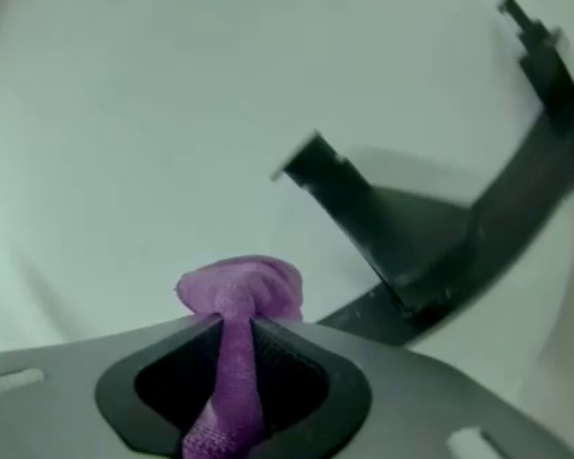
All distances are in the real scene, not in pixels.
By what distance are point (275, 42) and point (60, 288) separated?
0.76m

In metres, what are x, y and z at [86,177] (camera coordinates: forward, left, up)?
(0.255, 0.352, 0.088)

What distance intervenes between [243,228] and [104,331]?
503 millimetres

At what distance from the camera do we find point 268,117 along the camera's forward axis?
0.22 metres

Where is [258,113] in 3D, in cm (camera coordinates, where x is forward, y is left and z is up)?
(21.9, 2.9, 13.4)

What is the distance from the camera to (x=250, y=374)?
10.1cm

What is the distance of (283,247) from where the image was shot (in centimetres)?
27.0

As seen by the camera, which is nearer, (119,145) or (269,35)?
(269,35)

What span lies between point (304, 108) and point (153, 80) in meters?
0.21

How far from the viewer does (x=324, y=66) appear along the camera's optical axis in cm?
19.8

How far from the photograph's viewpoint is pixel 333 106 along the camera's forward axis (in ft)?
0.70

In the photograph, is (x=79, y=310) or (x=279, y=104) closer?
(x=279, y=104)

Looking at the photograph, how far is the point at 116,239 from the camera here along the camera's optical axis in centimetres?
29.1

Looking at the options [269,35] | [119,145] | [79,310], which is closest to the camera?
[269,35]

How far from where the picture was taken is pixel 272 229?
0.26 m

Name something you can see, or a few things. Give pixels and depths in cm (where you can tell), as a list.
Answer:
- cloth [239, 292]: 10.7 cm
- dark faucet [356, 211]

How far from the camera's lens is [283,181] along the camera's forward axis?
243mm

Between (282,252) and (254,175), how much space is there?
105 millimetres
